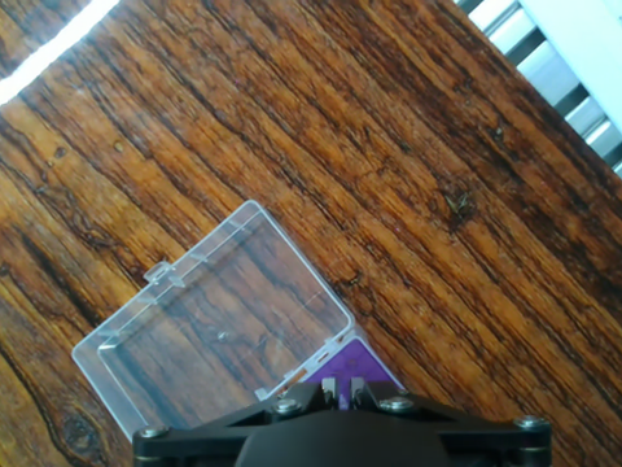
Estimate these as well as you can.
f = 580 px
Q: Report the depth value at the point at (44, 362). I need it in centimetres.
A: 34.3 cm
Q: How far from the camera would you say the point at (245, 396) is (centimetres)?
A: 33.3 cm
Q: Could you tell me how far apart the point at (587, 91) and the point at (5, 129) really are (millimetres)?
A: 328 mm
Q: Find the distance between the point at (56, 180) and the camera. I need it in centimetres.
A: 34.2 cm
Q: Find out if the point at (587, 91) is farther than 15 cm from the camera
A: Yes
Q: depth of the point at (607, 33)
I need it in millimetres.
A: 317 mm
